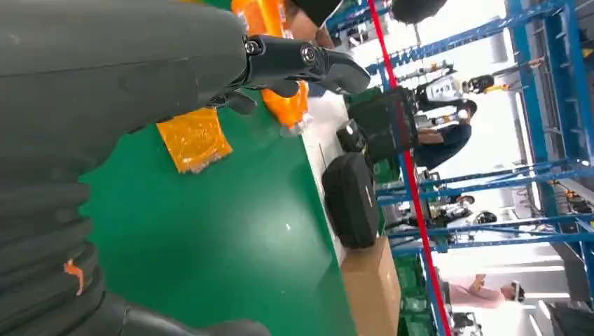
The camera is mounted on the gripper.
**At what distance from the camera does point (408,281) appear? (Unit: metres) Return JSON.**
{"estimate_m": 2.579}

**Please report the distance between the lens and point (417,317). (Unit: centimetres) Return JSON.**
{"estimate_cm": 251.0}

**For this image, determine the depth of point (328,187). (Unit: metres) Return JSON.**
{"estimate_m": 0.878}

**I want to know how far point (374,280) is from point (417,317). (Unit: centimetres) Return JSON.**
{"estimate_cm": 209.0}

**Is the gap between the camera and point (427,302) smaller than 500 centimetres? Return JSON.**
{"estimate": true}

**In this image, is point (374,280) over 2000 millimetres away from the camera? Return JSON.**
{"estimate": false}

